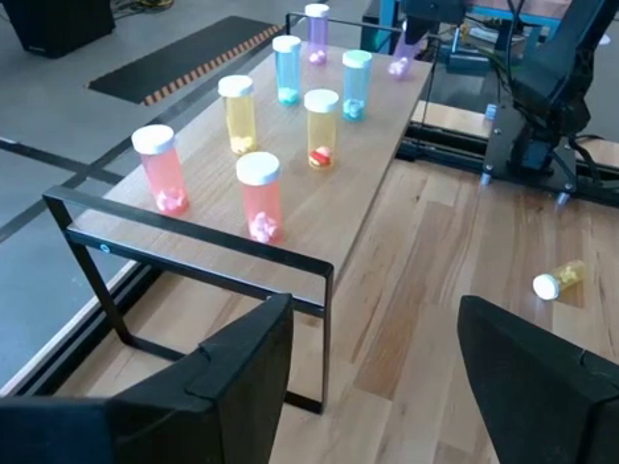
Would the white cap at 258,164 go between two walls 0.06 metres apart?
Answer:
Yes.
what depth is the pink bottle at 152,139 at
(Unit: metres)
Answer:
I'd estimate 0.279 metres.
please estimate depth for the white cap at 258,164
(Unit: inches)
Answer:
The camera is 10.4 inches from the white cap at 258,164.
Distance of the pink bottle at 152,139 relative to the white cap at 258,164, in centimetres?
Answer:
About 7.7 centimetres.
